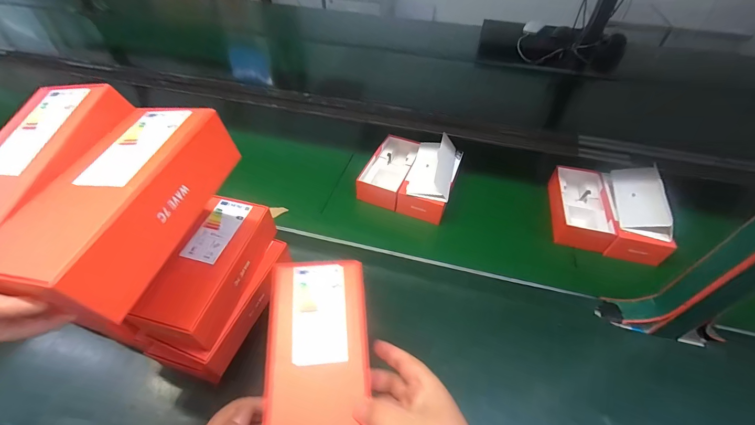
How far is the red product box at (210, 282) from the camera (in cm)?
41.8
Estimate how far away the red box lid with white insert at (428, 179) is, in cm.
68.1
